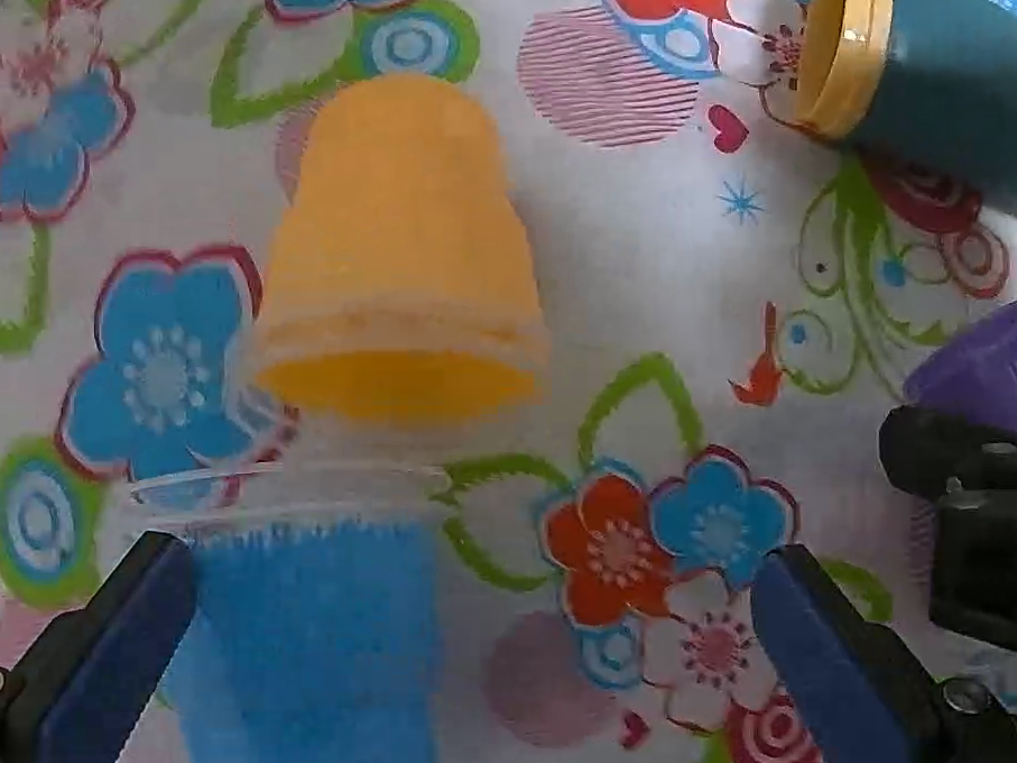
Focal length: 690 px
**Verify: width of the orange cup at (403, 308) > 11 cm?**
no

**What's the end-to-end length of the orange cup at (403, 308)? No need to be exact. Answer in a sentence.**
Taking its longest dimension, the orange cup at (403, 308) measures about 9 cm.

